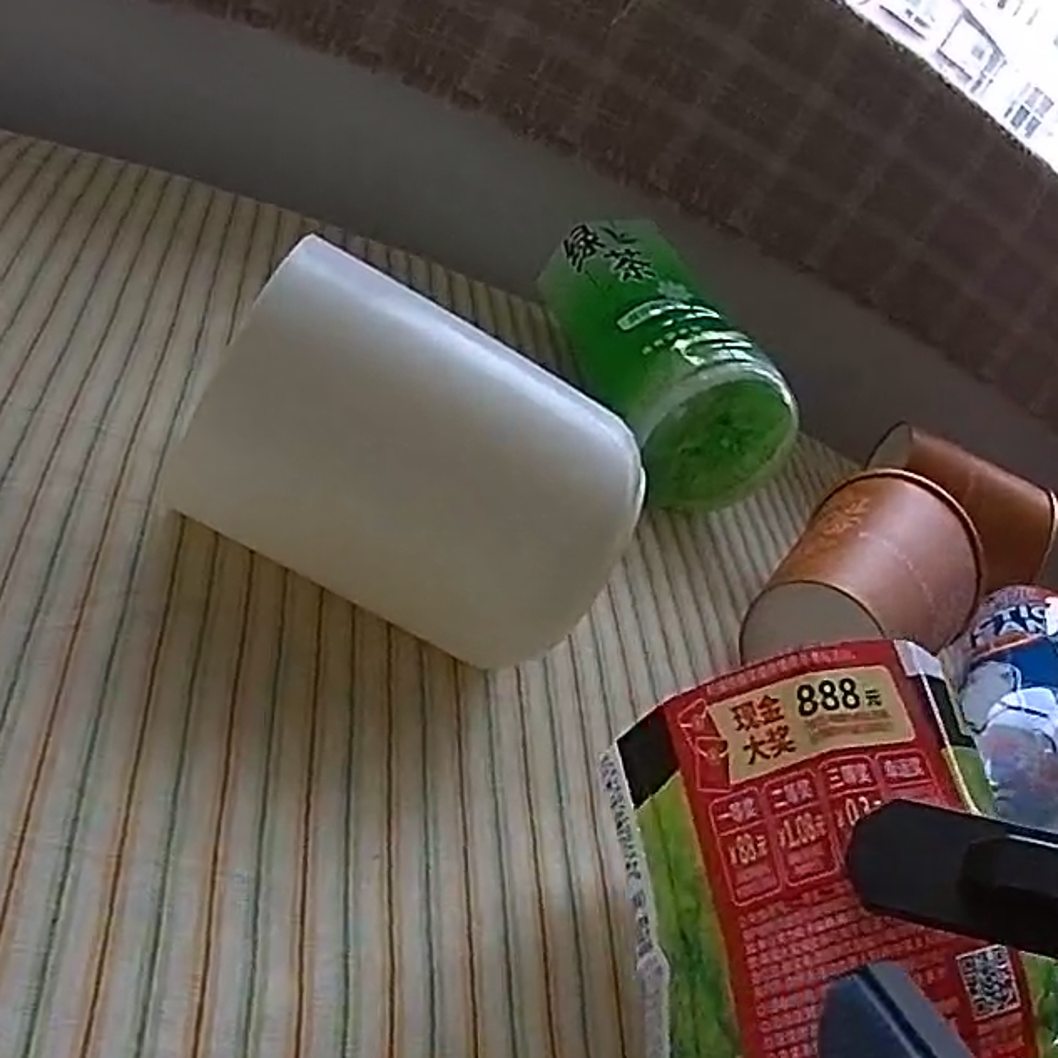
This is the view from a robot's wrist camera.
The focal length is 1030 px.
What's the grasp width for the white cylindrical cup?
roughly 0.094 meters
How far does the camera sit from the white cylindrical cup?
roughly 0.210 meters
